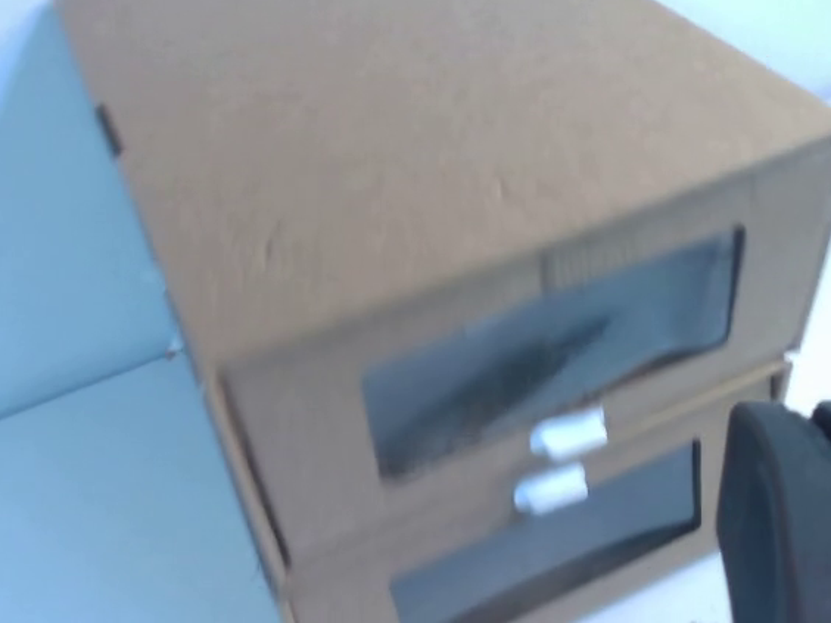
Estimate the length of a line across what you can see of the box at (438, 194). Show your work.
True size: about 27.6 cm
Edges: (171, 295), (768, 71)
Size in the image = sqrt((768 - 171)^2 + (295 - 71)^2) = 638 px
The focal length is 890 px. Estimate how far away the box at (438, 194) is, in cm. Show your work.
Distance = focal length * true size / size in the image = 890 * 27.6 / 638 = 38.5 cm
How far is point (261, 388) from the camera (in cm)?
30.8
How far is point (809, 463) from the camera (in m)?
0.097
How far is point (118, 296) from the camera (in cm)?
61.7
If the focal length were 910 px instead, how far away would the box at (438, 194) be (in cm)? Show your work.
Distance = focal length * true size / size in the image = 910 * 27.6 / 638 = 39.4 cm
